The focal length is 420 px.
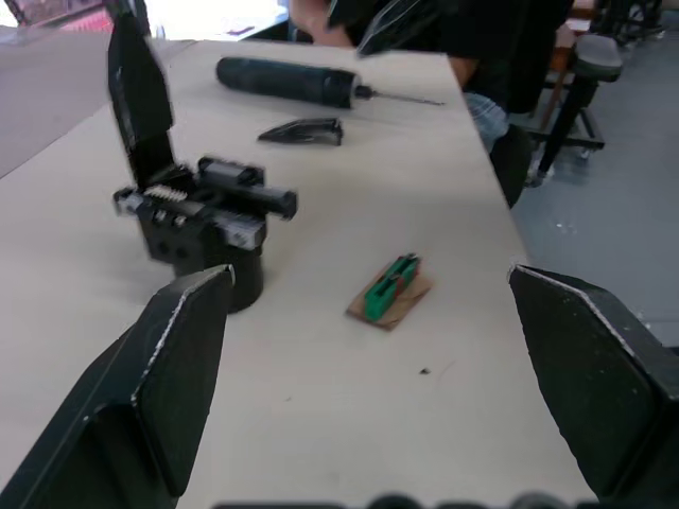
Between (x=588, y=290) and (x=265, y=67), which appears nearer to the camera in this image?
(x=588, y=290)

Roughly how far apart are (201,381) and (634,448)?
0.240ft

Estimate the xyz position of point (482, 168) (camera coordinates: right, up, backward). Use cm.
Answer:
(12.5, 7.5, -36.4)

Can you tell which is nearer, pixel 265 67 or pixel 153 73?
pixel 153 73

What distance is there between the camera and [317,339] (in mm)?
216

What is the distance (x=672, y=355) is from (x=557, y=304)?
0.02m

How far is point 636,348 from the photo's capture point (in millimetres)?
64

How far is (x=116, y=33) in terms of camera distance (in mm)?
165

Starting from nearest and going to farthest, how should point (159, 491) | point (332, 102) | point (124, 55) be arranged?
point (159, 491) → point (124, 55) → point (332, 102)

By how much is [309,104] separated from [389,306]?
1.053 feet

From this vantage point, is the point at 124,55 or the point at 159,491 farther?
the point at 124,55

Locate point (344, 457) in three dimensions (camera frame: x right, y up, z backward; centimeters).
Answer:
(0.2, -8.3, -16.9)

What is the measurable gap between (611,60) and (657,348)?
38.56 inches

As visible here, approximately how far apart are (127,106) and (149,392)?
15.5 centimetres

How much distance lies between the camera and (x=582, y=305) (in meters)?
0.07

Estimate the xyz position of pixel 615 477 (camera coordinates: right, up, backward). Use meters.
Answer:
(0.044, -0.036, -0.066)

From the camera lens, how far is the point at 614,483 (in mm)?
66

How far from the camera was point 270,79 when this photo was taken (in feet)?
1.52

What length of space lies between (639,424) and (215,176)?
194 millimetres

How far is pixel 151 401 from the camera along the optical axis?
0.06m

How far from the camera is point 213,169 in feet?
0.69

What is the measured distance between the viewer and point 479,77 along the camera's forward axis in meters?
0.85

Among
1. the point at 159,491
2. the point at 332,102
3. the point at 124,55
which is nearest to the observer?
the point at 159,491
